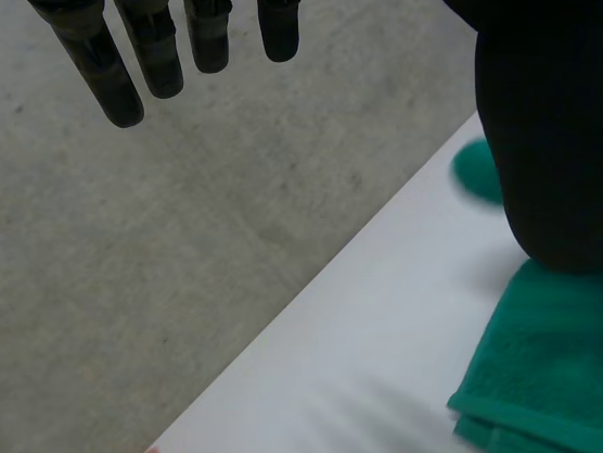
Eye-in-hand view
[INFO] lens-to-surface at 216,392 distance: 62 cm.
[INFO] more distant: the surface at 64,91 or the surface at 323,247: The surface at 323,247.
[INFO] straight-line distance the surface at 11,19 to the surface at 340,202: 57 cm.
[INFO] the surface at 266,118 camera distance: 72 cm.
